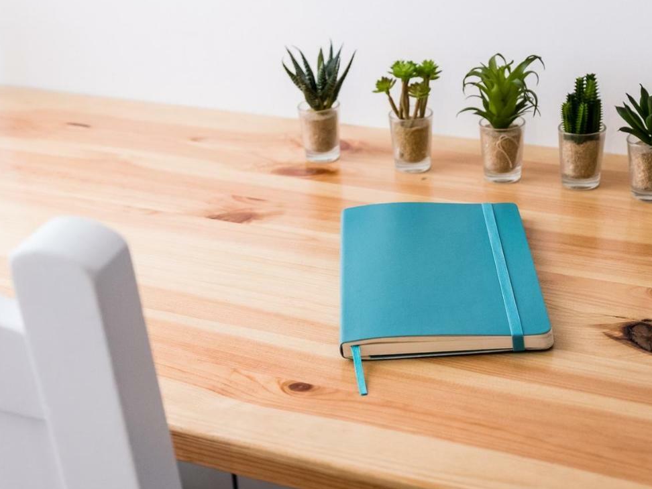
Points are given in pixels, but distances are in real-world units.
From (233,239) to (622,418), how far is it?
0.51 meters

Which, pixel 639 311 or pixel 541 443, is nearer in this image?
pixel 541 443

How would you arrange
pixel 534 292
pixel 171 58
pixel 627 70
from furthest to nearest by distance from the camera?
pixel 171 58 > pixel 627 70 > pixel 534 292

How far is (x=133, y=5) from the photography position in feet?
4.90

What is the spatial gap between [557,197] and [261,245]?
1.29 ft

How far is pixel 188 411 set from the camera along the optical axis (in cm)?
77

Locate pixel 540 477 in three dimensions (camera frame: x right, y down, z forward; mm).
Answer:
(165, 179, 675)

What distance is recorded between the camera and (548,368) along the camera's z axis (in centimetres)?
81

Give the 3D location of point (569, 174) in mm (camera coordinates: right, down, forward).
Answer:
(320, -92, 1146)

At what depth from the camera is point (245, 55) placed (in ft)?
4.74

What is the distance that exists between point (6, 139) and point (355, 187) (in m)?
0.61

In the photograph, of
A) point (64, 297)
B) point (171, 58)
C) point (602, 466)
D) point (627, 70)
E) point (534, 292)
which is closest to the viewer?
point (64, 297)

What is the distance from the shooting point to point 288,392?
789mm

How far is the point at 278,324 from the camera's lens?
89 cm

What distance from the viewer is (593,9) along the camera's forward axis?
3.89 ft

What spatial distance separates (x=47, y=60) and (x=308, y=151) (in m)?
0.63

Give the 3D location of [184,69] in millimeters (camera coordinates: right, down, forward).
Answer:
(-244, -303, 1501)

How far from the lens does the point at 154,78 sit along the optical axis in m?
1.53

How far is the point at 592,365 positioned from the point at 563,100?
1.82 feet

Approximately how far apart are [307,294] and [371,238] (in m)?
0.11

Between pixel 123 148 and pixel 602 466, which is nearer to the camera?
pixel 602 466

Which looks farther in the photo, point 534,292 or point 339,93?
point 339,93

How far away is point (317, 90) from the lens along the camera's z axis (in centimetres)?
125
